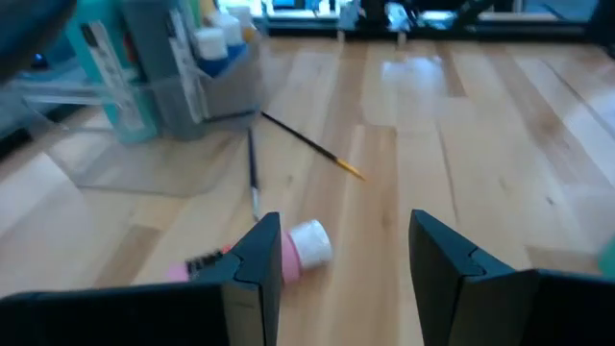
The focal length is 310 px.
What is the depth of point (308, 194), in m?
0.27
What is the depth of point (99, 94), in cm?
30.2
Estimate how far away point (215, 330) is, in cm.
3.9
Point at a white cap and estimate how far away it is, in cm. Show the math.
Position in the image: (209, 35)
Opposite edges: (208, 28), (214, 58)
Apparent size = √((214 − 208)² + (58 − 28)²) = 31 px
Physical size ≈ 2.7 cm
Depth = focal length × physical size / apparent size = 310 × 2.7 / 31 = 27.0 cm
